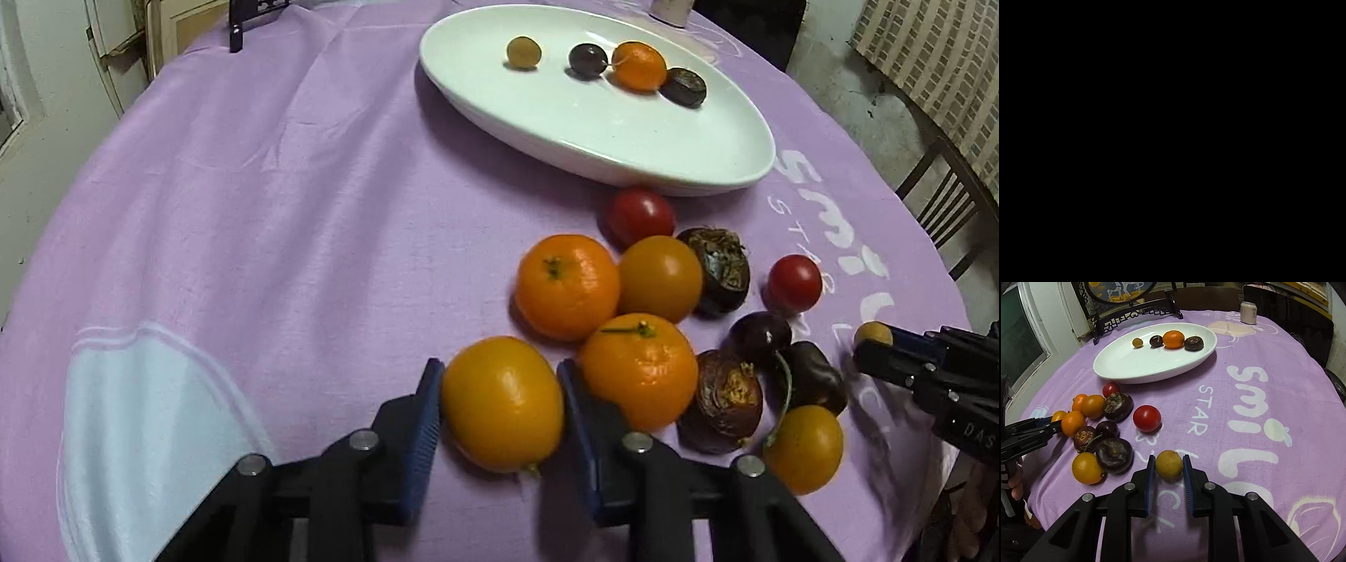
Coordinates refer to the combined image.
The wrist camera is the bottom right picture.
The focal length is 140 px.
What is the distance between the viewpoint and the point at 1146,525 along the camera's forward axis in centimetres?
10.1

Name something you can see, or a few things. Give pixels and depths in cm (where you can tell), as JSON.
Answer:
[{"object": "small yellow-brown longan", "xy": [1169, 465], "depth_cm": 10.7}, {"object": "drink can", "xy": [1248, 313]}]

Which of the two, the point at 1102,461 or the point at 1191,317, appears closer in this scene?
the point at 1102,461

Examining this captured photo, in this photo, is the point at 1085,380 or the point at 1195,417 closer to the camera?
the point at 1195,417

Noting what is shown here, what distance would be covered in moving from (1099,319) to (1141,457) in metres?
0.637

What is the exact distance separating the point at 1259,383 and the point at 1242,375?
0.102ft

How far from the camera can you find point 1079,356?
16.15 inches

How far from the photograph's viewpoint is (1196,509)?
0.203 feet

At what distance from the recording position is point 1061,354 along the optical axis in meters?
0.939

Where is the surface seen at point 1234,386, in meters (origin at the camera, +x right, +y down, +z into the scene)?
(0.090, -0.051, 0.189)

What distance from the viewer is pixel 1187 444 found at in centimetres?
14.9

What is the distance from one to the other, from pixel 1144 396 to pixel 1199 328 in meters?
0.219

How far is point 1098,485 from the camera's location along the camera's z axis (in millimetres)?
131

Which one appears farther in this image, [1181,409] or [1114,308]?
[1114,308]

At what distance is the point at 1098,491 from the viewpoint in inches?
5.00

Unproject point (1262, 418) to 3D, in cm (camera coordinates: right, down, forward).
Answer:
(10.9, -0.4, 15.0)

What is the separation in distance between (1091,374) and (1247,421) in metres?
0.319

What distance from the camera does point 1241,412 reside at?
161 mm
